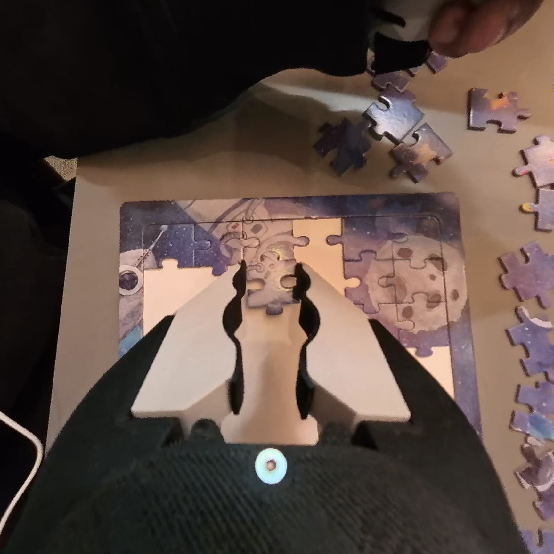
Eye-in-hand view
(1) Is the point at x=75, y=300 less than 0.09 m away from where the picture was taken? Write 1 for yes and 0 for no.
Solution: 0
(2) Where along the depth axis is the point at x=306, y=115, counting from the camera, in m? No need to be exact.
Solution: About 0.18 m.
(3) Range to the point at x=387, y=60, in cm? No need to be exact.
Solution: About 14 cm.
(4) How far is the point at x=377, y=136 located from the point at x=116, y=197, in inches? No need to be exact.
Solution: About 7 in.
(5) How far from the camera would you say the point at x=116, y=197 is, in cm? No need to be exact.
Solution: About 17 cm.
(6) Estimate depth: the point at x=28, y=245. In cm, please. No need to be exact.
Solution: About 18 cm.
